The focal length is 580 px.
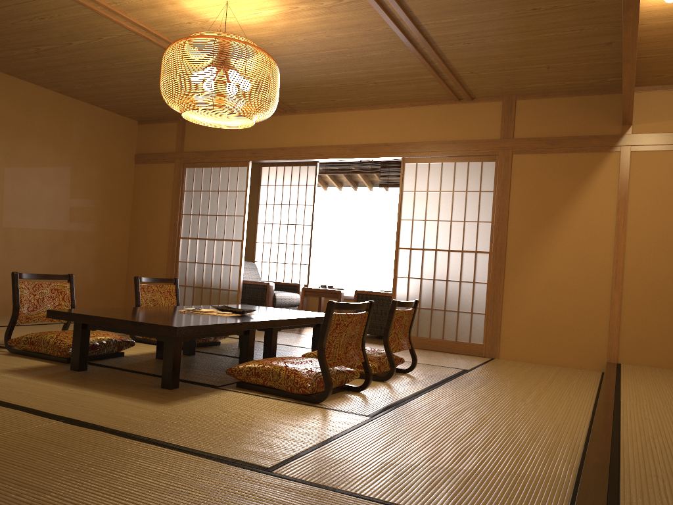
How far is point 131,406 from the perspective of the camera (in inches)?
107

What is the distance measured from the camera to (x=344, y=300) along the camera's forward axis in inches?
318

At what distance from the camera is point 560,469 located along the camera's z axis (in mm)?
2234

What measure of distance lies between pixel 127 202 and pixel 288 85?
307 cm

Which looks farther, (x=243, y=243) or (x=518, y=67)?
(x=243, y=243)

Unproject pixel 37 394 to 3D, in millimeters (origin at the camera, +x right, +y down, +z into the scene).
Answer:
(-1450, 633, 2823)

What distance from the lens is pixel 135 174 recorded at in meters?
7.63

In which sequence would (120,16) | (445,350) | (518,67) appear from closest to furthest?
(120,16)
(518,67)
(445,350)

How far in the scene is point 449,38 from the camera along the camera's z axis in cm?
434

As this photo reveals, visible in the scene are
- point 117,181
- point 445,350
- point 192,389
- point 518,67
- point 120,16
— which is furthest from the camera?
point 117,181

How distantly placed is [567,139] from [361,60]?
6.59ft

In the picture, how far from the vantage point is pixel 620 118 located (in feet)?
16.8

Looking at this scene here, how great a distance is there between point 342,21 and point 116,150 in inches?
168

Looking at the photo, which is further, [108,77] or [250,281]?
[250,281]

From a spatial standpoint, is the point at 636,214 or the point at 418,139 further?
the point at 418,139

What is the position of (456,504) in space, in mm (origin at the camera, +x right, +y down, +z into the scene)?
(373, 745, 1812)

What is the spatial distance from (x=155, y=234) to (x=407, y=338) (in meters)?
4.38

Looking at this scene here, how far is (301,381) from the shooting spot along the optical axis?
10.1 feet

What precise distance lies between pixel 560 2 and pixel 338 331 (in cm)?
251

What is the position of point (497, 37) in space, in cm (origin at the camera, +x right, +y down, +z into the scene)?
(118, -166, 426)

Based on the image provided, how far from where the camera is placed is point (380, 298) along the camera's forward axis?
642 centimetres

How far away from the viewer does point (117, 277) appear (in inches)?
295

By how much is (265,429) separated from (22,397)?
3.96ft
